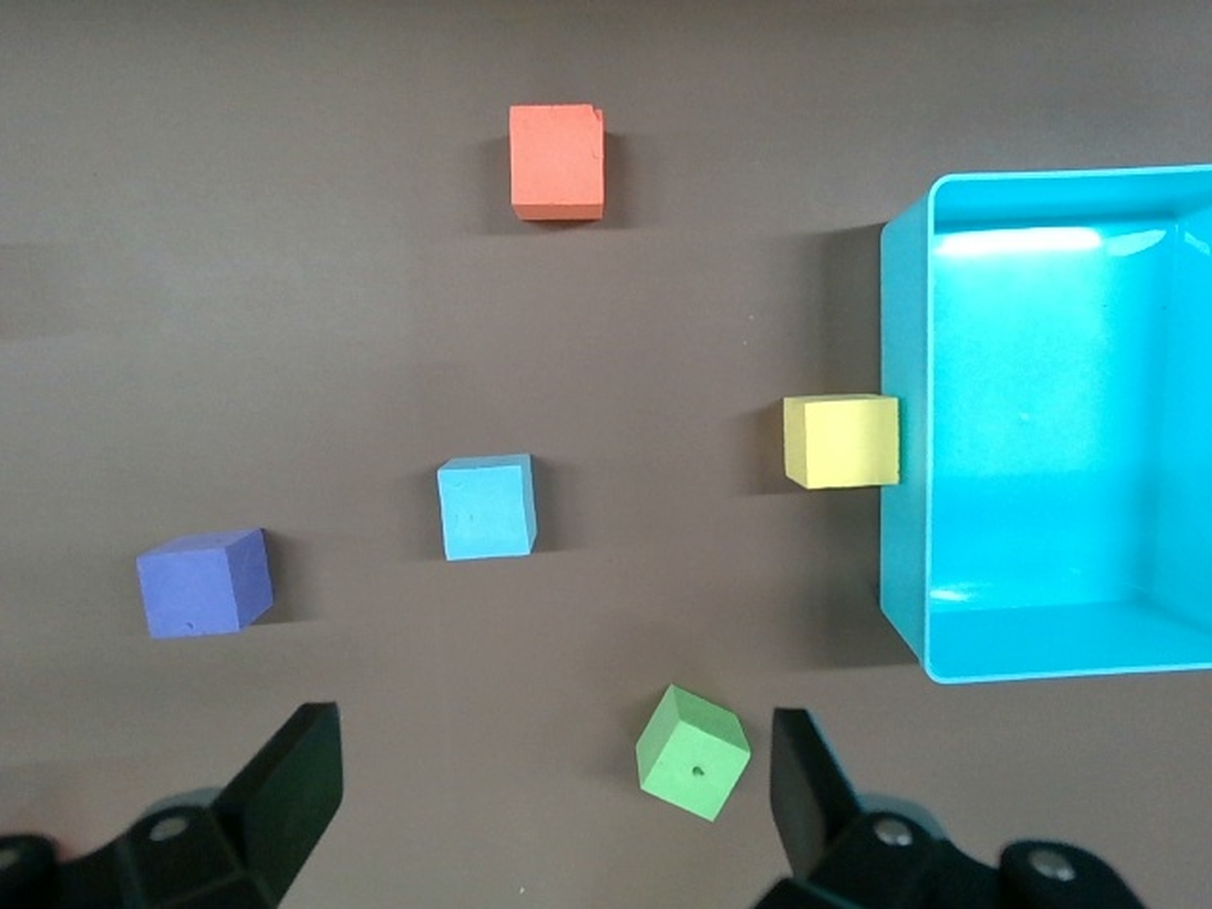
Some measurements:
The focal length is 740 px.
Q1. If the sky-blue cube located at (485, 493) and the block located at (692, 748) traded places, would the sky-blue cube located at (485, 493) end up to the left or right of the block located at (692, 748)?
A1. right

Q2. Suppose a gust pushed the block located at (692, 748) rightward in the camera's view. Would that bring it nearer to the sky-blue cube located at (485, 493) side to side?
A2. no

Q3. If a horizontal line swept down the image from its top edge, which would it touch first, the sky-blue cube located at (485, 493) or the block located at (692, 748)?
A3. the sky-blue cube

